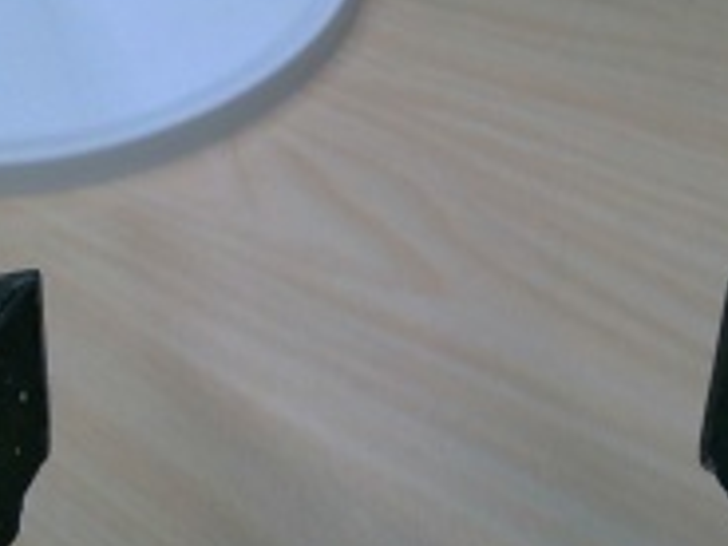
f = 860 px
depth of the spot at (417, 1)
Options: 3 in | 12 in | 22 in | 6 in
12 in
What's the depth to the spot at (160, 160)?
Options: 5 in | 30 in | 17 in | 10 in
10 in
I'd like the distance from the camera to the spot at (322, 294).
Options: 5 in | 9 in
9 in
